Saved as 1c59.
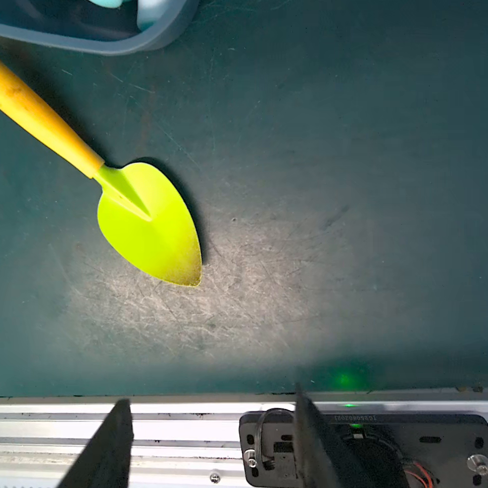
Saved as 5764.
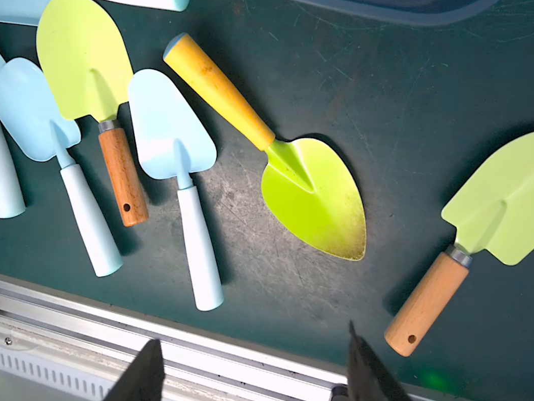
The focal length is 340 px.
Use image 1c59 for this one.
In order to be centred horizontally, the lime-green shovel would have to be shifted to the right.
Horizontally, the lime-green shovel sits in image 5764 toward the right.
